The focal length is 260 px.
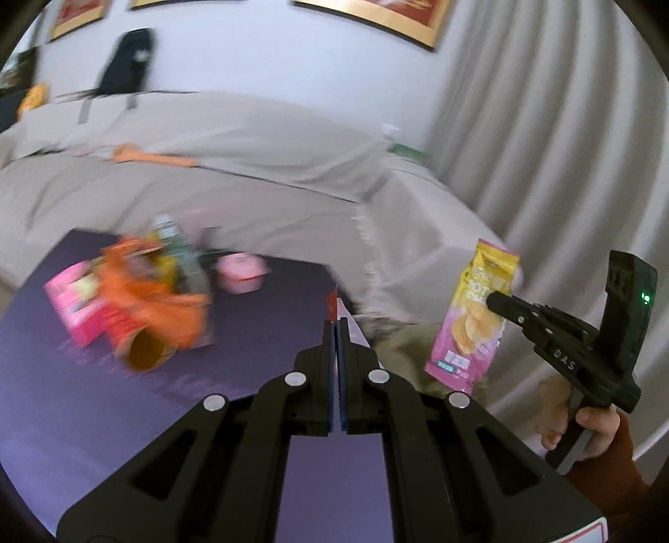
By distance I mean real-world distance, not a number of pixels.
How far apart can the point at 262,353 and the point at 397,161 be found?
82.4 centimetres

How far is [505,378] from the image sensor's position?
506 millimetres

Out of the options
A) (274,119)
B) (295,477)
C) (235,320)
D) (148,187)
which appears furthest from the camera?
(274,119)

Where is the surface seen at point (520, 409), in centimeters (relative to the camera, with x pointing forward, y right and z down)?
(40.8, 44.3, 33.6)

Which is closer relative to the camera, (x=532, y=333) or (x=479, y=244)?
(x=532, y=333)

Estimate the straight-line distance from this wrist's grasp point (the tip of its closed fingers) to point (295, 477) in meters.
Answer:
0.188

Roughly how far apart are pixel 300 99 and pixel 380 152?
451 mm

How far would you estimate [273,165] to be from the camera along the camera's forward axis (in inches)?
35.10

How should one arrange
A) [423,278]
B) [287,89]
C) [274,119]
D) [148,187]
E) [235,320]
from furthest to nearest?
[287,89], [274,119], [148,187], [423,278], [235,320]

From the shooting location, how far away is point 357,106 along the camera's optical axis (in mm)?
1007

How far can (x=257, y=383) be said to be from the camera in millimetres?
271

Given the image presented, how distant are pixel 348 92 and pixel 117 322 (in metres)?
1.183

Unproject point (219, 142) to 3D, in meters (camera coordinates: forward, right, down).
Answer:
(0.814, -0.421, -0.467)

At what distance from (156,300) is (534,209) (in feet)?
2.461

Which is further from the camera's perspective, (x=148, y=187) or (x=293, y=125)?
(x=293, y=125)

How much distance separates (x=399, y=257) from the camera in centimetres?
58.9

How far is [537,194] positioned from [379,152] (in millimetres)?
608

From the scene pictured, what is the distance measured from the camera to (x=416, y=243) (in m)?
0.537

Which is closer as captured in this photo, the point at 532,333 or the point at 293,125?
the point at 532,333

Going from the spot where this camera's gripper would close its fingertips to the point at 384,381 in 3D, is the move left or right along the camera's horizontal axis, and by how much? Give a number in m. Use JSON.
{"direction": "right", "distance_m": 0.017}

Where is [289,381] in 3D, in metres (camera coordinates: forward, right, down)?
(0.076, -0.013, 0.037)

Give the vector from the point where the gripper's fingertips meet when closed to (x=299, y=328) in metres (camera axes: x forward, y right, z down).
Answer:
(0.234, -0.047, 0.055)

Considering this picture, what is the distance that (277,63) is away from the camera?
0.849 metres

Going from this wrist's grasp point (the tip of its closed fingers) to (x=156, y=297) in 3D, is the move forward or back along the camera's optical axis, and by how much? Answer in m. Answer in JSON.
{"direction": "forward", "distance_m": 0.074}

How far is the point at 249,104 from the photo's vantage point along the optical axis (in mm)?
787

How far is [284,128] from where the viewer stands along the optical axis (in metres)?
0.846

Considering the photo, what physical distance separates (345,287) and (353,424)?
0.489m
